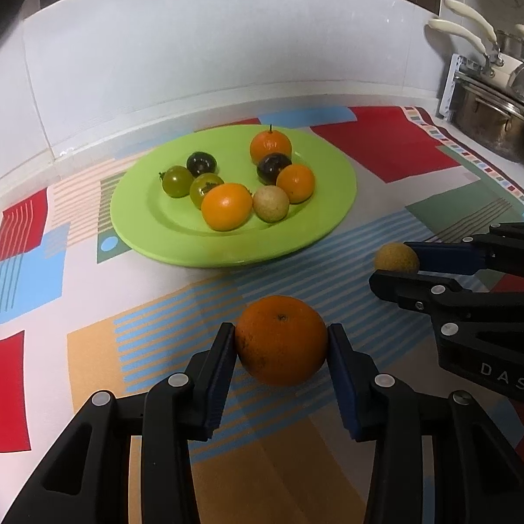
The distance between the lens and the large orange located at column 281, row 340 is 99 millimetres.
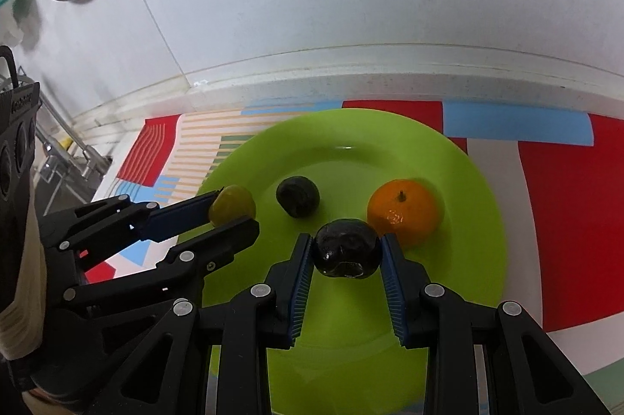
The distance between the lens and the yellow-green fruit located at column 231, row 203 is 141 millimetres.
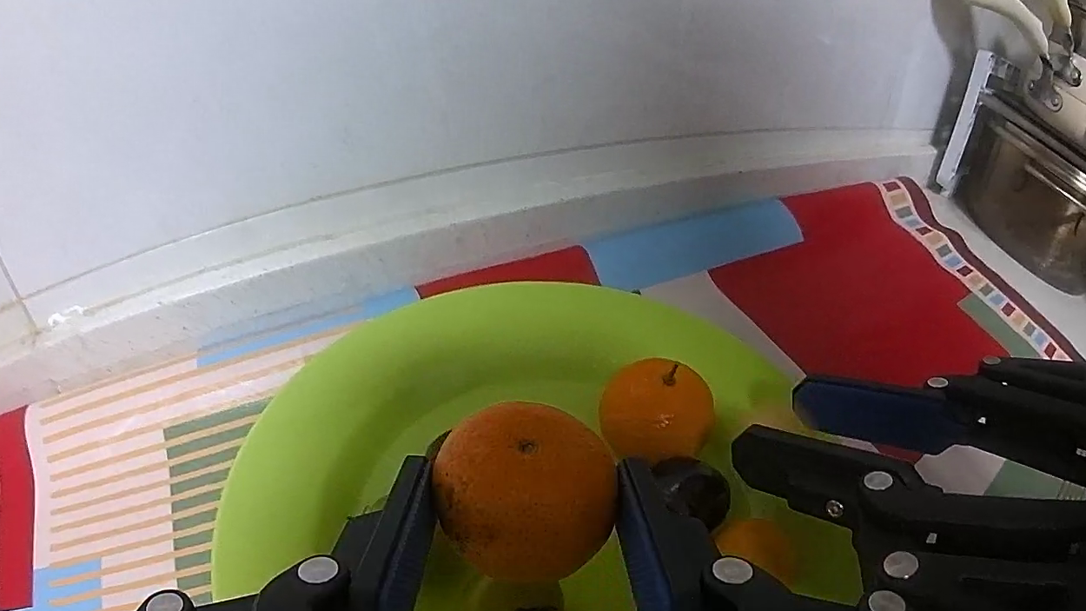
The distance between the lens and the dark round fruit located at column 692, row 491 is 152 millimetres.
